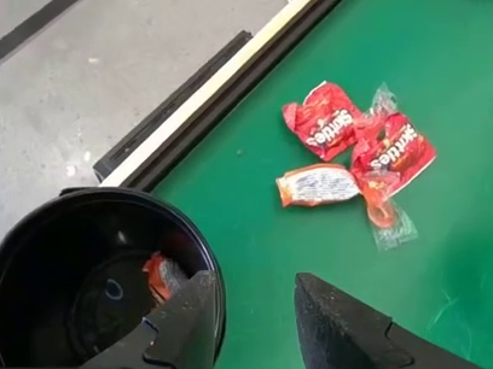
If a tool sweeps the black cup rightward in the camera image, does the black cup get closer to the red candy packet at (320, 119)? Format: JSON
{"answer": "yes"}
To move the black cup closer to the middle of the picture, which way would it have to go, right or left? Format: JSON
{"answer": "right"}
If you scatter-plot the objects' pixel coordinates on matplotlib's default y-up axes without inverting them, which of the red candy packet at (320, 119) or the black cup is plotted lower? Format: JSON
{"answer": "the red candy packet"}
